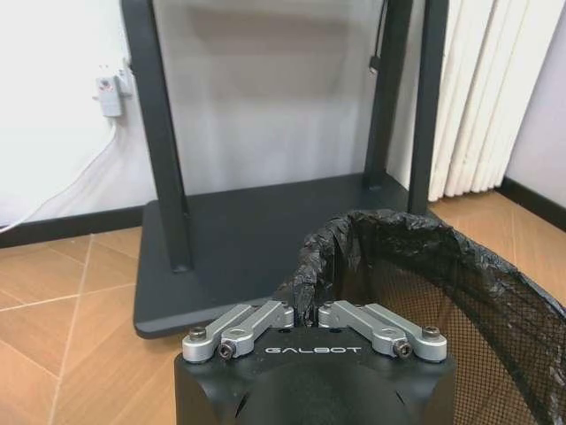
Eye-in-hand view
distance camera the point at (26, 363)
Roughly is fine.
~61 centimetres.
What's the distance from my viewpoint to the point at (281, 175)? Roughly is fine.
~102 centimetres.
Estimate depth: the point at (294, 114). Roughly is fine.
~94 centimetres.
